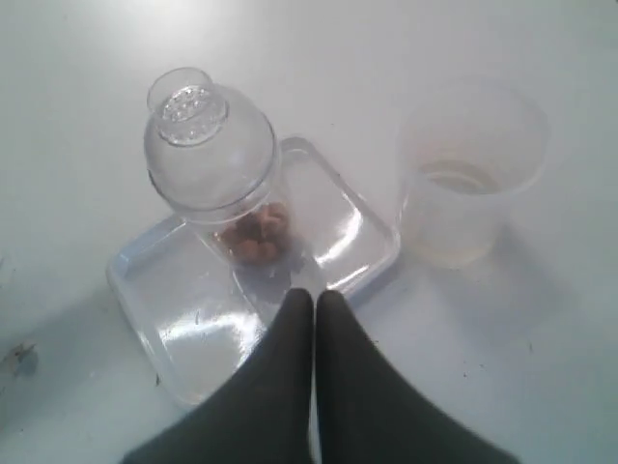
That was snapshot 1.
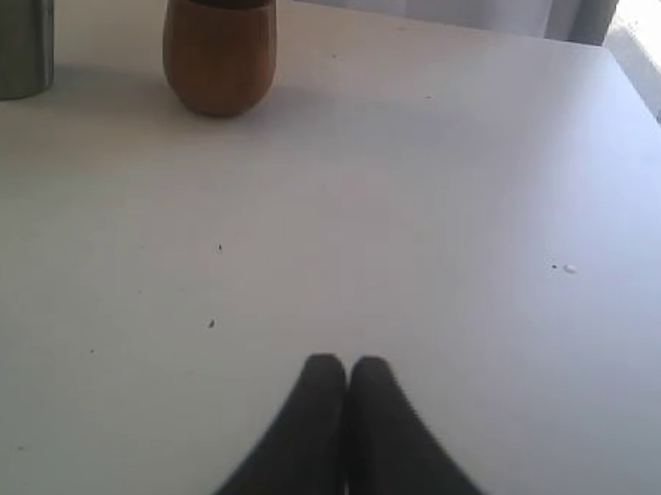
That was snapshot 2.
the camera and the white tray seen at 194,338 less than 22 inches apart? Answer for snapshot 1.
Yes
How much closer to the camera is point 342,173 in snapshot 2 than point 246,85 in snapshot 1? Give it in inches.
3.0 inches
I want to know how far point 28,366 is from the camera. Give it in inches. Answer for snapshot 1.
16.8 inches
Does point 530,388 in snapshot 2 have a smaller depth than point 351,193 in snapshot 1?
Yes
